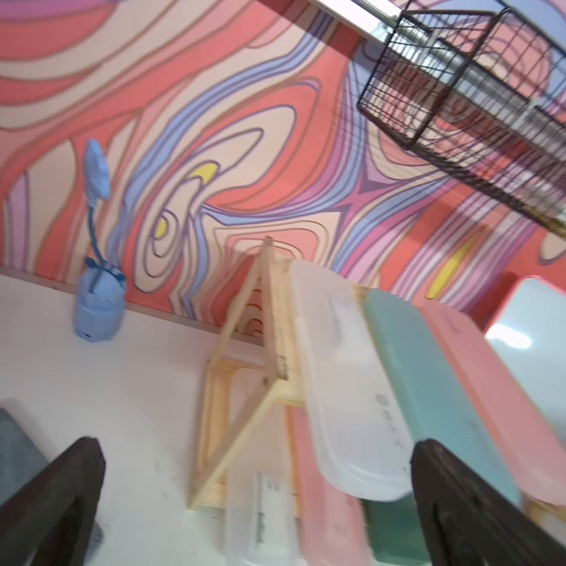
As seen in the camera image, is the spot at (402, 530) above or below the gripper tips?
below

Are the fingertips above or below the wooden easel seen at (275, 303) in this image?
below

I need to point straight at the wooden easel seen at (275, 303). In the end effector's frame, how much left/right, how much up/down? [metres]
right 0.013 metres, then down 0.056 metres

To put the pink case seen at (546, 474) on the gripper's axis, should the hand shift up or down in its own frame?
down

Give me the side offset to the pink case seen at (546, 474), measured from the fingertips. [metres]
right 0.235 metres

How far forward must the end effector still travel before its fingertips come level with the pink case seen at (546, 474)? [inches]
4.0 inches

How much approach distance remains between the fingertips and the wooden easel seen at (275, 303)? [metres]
0.177 metres

